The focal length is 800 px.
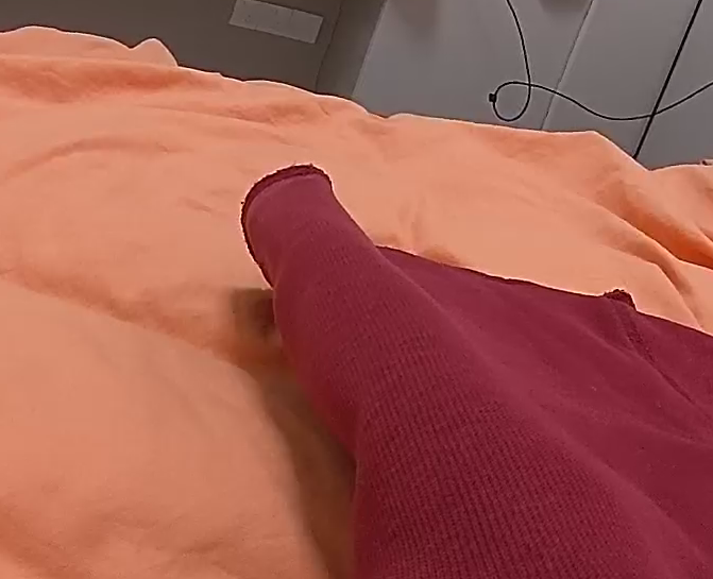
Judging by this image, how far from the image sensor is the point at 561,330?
0.244m

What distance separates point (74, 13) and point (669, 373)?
2075 millimetres

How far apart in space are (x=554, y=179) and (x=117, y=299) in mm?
407

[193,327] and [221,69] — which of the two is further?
[221,69]

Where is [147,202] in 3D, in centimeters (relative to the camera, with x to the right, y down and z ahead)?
(-9.1, -4.0, 33.7)

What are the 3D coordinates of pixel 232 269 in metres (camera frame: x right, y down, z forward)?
(-0.047, -0.008, 0.304)

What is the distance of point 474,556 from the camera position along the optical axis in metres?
0.121

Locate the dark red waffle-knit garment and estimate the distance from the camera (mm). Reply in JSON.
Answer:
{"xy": [533, 470], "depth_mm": 132}

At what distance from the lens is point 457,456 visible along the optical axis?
138 mm

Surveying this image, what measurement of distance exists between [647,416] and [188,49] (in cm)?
205.2

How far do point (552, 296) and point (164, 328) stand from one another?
12.9 cm

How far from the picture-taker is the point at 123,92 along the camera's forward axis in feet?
1.715

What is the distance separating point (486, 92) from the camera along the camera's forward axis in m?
1.749

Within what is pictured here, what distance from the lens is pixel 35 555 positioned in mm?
157

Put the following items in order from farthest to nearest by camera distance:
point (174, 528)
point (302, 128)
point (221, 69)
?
point (221, 69)
point (302, 128)
point (174, 528)

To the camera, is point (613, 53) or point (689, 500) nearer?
point (689, 500)

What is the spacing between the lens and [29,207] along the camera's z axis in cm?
30.6

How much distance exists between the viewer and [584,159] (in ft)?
1.998
